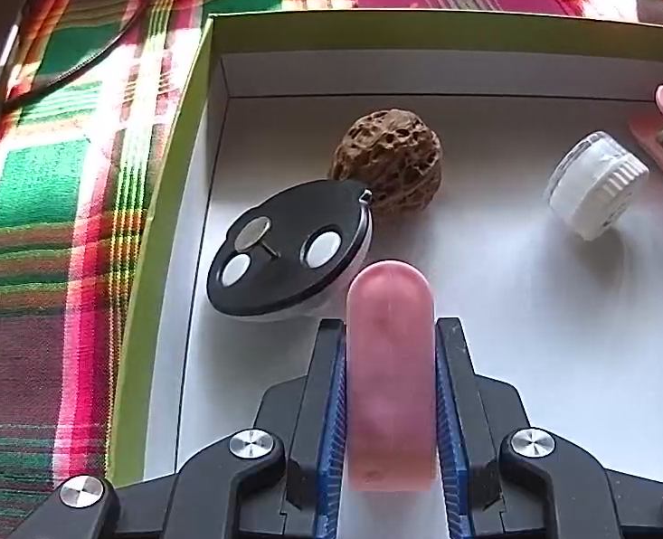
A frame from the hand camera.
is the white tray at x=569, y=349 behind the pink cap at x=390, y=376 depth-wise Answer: yes
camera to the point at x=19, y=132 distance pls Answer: 18.6 centimetres
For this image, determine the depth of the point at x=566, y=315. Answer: 13.9 centimetres
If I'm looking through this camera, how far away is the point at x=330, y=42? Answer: 16.4 centimetres
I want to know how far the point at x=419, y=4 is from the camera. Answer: 21.6 centimetres
